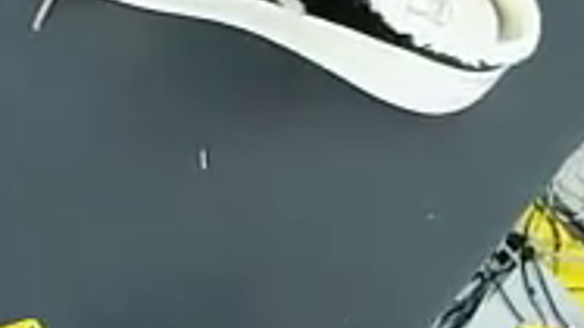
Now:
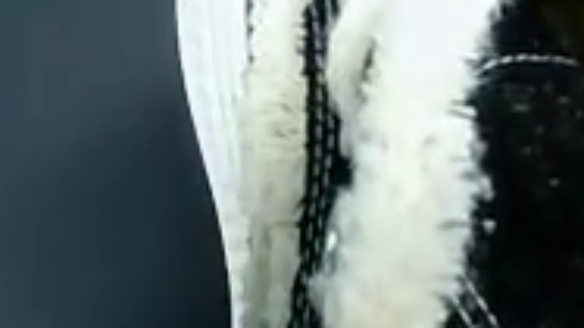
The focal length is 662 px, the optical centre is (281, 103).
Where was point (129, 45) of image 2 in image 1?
out of view
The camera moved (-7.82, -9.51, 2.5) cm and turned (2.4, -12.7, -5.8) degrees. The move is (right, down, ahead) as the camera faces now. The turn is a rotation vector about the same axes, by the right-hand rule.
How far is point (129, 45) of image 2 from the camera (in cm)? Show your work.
In image 1: out of view, so can't triangulate
Estimated depth ≈ 32.2 cm
